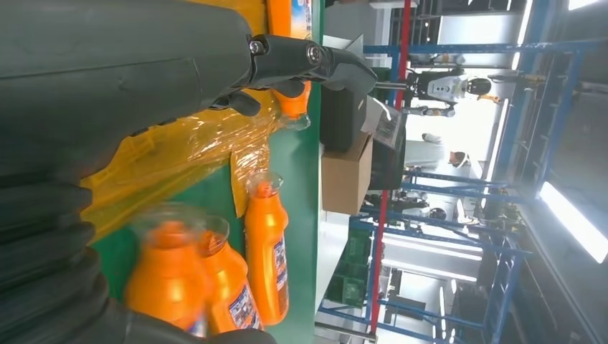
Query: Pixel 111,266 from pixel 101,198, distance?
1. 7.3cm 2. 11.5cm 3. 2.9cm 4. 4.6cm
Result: 1
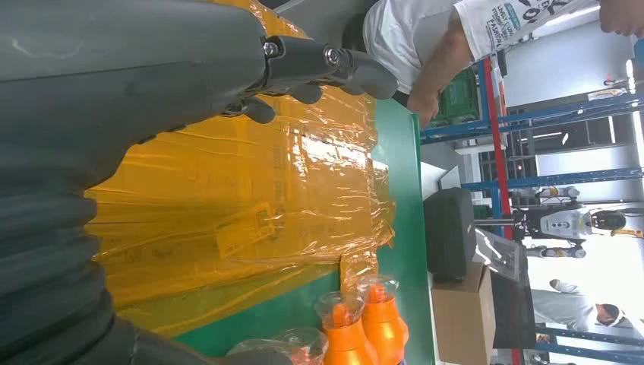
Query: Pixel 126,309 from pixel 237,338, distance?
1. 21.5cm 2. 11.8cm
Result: 2
